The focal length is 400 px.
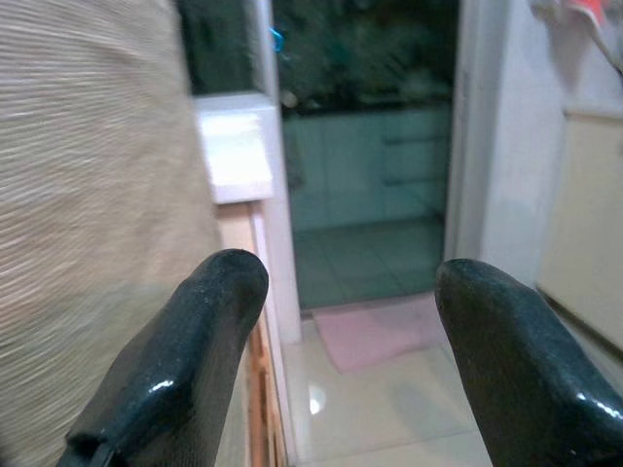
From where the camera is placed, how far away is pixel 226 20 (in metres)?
1.006

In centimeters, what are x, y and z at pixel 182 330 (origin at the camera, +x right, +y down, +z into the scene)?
(-2.1, 1.6, 6.4)

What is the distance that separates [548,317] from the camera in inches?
2.69

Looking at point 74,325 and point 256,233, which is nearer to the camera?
point 74,325

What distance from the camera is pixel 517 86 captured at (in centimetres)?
106.4

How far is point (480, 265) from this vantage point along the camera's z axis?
0.093 meters

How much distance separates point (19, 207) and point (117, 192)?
0.054 metres

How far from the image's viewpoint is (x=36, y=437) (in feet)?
0.374

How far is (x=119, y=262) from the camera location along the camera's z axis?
0.500 ft

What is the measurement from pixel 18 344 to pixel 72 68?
3.67 inches

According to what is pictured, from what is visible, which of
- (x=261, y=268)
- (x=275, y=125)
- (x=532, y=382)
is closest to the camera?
(x=532, y=382)

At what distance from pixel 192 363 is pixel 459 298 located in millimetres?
60

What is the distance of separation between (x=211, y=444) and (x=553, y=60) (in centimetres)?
127.6

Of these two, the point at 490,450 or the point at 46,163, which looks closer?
the point at 490,450

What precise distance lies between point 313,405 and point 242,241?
62.9 centimetres

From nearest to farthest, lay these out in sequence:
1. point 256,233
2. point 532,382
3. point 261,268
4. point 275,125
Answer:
point 532,382, point 261,268, point 256,233, point 275,125

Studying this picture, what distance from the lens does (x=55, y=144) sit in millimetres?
124

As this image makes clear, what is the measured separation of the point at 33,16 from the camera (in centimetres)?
12.1

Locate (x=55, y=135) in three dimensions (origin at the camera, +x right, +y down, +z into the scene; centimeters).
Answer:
(-8.1, -3.1, 12.4)

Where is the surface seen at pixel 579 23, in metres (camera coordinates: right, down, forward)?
(0.688, -0.546, 1.021)

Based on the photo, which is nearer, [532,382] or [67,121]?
[532,382]

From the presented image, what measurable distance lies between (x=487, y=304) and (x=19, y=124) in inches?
5.06

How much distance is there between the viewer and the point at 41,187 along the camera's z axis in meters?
0.115
